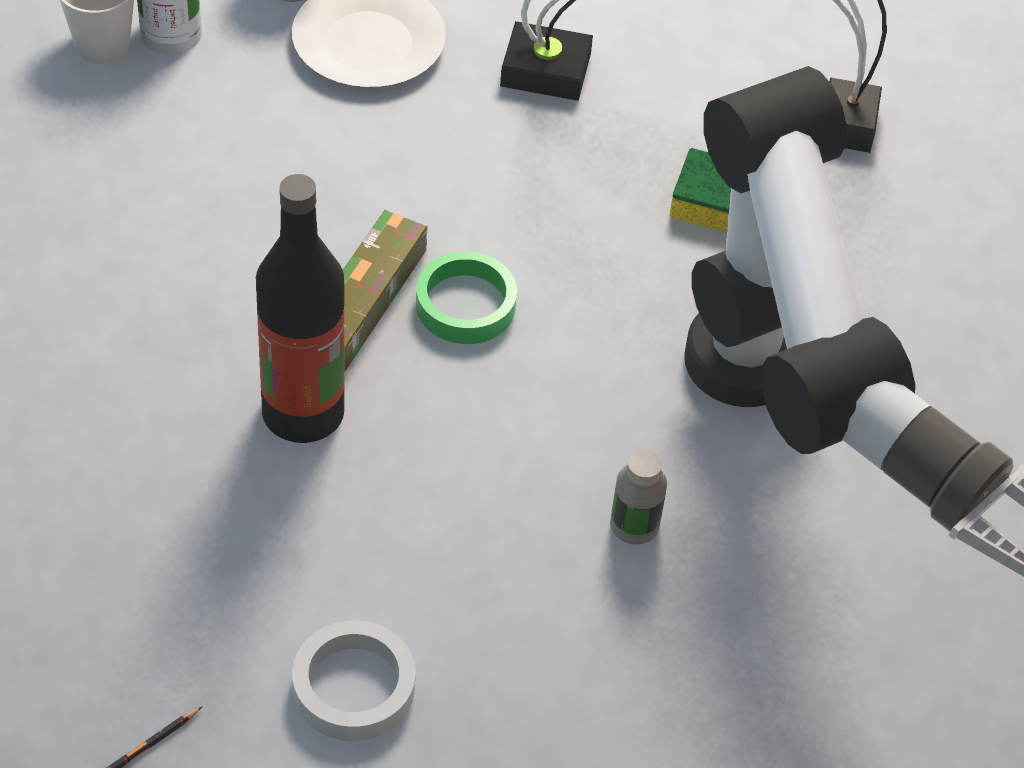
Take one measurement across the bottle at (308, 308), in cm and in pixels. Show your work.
True size ≈ 7.4 cm
Edge pixels: (257, 308), (343, 308)
Apparent size = 343 - 257 = 86 px
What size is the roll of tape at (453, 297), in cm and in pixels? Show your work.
True size ≈ 9.5 cm
Edge pixels: (416, 297), (516, 297)
Apparent size = 516 - 416 = 100 px
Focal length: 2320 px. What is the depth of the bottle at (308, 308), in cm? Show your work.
Distance = focal length * true size / apparent size = 2320 * 7.4 / 86 = 199.6 cm
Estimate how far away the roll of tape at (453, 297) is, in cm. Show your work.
Distance = focal length * true size / apparent size = 2320 * 9.5 / 100 = 220.4 cm
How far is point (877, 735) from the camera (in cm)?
196.5
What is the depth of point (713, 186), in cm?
229.9
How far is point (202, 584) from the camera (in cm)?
202.0
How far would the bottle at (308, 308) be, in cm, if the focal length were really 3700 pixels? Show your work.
Distance = focal length * true size / apparent size = 3700 * 7.4 / 86 = 318.4 cm
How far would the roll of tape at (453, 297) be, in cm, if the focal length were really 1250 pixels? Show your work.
Distance = focal length * true size / apparent size = 1250 * 9.5 / 100 = 118.8 cm
